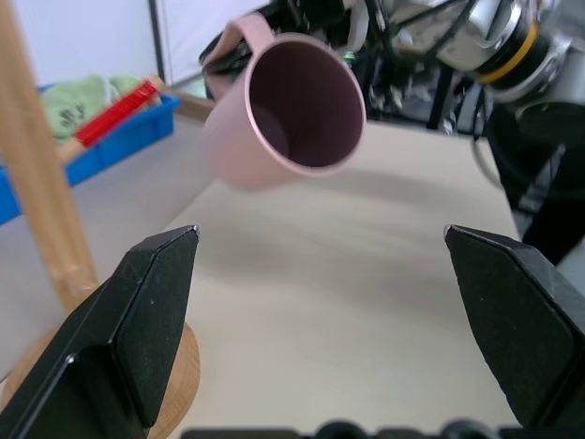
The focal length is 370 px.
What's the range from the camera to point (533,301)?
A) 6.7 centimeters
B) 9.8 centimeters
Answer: A)
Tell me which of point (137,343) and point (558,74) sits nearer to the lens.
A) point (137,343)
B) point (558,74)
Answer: A)
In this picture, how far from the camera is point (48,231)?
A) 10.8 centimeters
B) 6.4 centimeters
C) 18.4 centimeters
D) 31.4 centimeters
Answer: C)
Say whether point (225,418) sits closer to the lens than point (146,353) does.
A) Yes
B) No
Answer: B)
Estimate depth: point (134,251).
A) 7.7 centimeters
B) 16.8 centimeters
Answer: A)
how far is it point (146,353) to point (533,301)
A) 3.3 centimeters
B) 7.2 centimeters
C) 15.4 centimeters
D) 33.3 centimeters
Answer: B)
